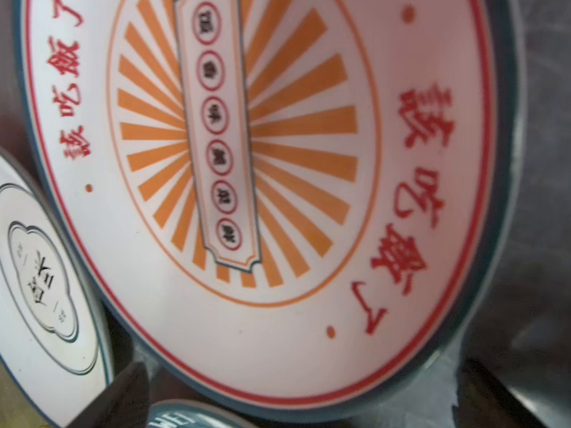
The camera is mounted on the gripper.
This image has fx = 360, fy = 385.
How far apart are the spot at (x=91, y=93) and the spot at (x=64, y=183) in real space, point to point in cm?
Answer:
4.1
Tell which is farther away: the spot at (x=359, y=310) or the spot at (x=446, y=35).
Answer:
spot at (x=359, y=310)
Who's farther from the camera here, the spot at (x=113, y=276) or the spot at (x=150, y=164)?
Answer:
spot at (x=113, y=276)
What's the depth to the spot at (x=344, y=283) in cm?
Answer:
10.4
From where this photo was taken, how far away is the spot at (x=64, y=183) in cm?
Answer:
15.7
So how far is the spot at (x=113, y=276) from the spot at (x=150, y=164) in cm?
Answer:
5.2
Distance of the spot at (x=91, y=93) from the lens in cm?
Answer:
13.8
